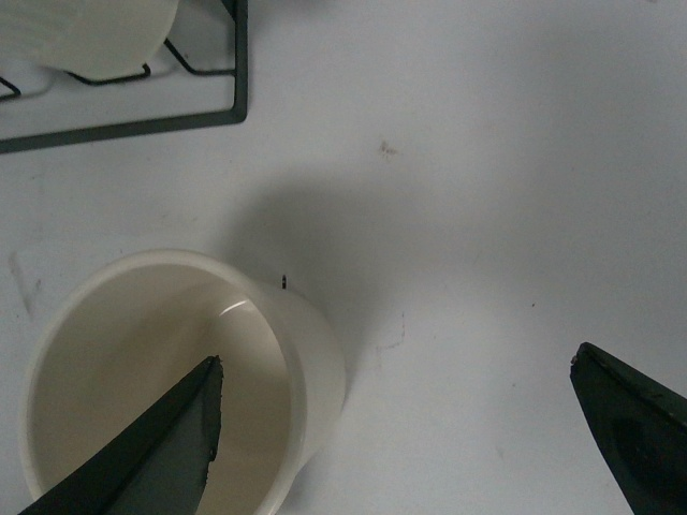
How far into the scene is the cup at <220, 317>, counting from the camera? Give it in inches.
Approx. 8.6 inches.
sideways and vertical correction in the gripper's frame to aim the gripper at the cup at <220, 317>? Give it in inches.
Left: 2.8 inches and down: 2.5 inches.
